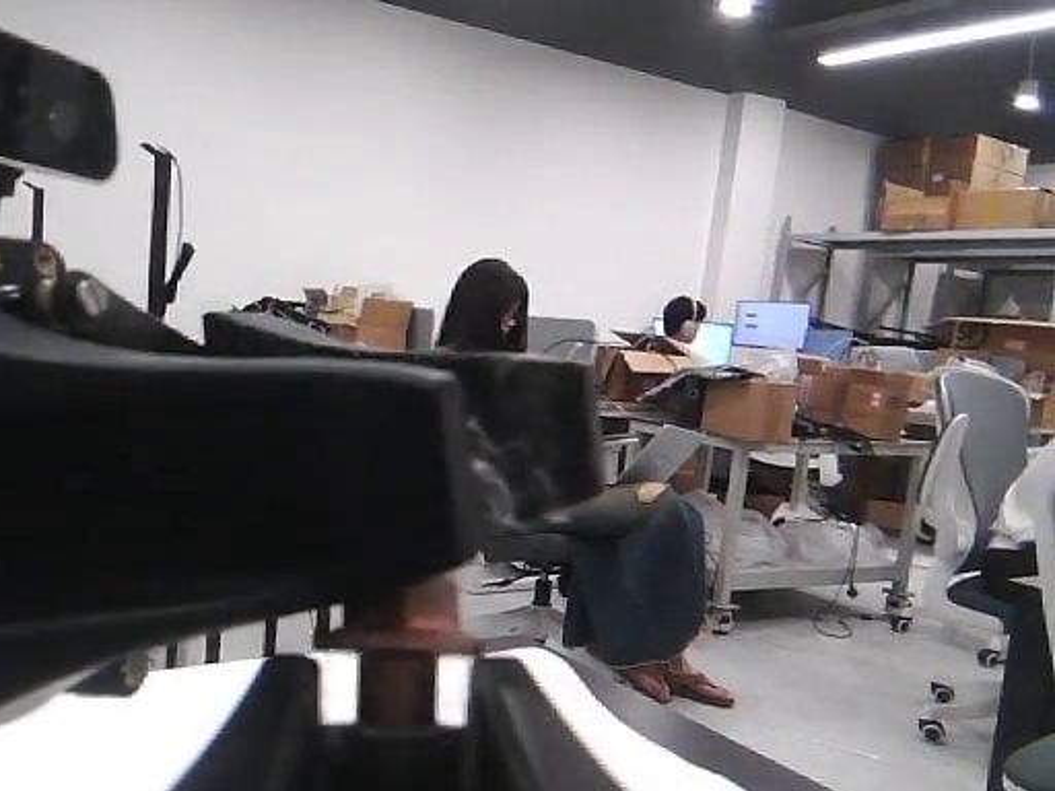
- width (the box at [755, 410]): 0.21 metres
